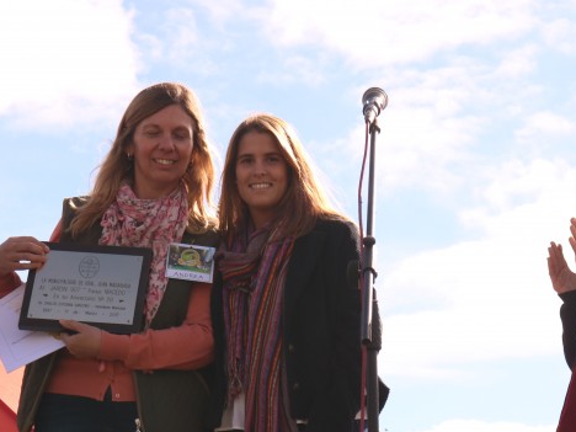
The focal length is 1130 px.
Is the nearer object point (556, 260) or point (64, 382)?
point (64, 382)

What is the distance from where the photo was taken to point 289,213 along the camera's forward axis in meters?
3.55

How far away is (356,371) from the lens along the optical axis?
3.25 meters

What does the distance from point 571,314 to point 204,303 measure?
1.27m

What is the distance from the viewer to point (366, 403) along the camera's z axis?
2631mm

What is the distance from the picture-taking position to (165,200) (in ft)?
11.9

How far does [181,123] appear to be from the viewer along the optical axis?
3679 millimetres

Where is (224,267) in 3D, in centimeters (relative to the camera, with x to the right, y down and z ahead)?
(-19, 16, 350)

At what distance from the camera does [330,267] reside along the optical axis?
11.2ft

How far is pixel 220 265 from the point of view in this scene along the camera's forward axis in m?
3.52

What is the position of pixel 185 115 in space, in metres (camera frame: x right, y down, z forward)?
(-0.33, -0.33, 3.71)

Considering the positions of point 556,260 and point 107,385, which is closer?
point 107,385

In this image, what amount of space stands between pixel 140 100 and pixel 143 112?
55 mm

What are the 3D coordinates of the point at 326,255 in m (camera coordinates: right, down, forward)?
(0.12, 0.12, 3.44)

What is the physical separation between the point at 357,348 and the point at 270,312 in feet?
0.97

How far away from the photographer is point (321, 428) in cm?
318

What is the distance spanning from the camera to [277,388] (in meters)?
3.29

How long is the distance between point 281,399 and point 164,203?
2.49 ft

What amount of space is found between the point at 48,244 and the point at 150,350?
19.7 inches

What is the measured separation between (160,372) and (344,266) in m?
0.63
